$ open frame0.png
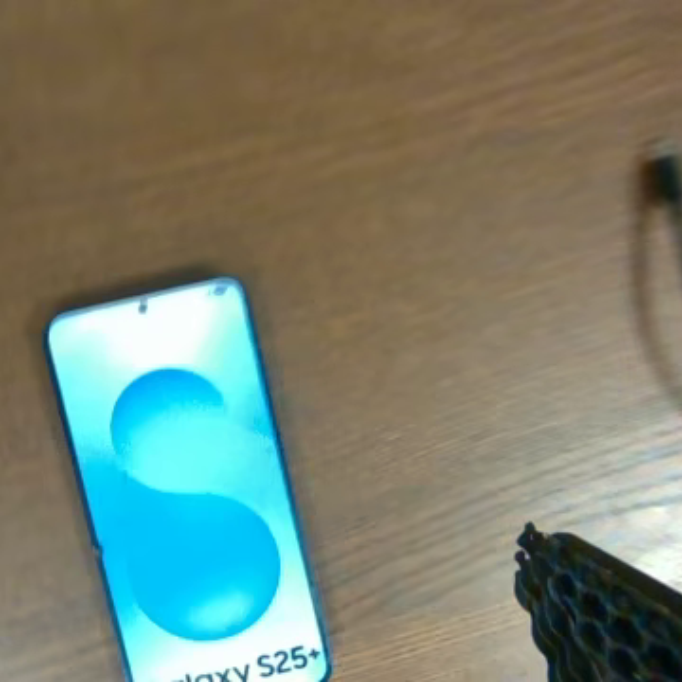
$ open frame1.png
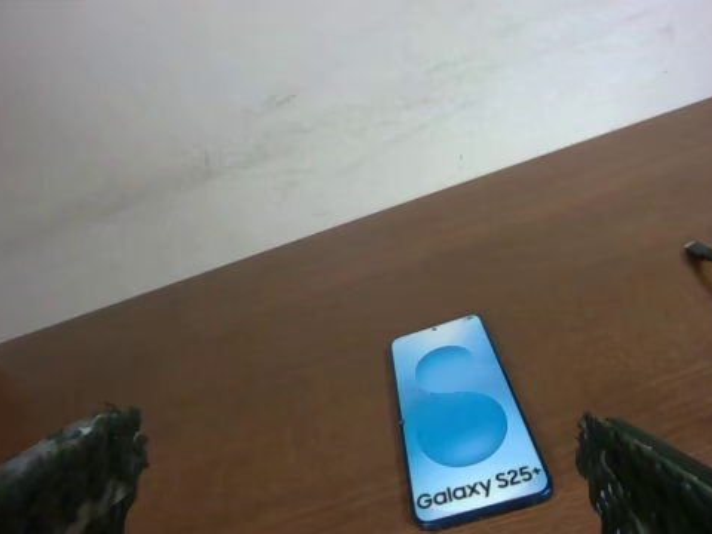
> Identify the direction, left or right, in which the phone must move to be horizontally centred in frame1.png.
left
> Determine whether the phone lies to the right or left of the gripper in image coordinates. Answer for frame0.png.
left
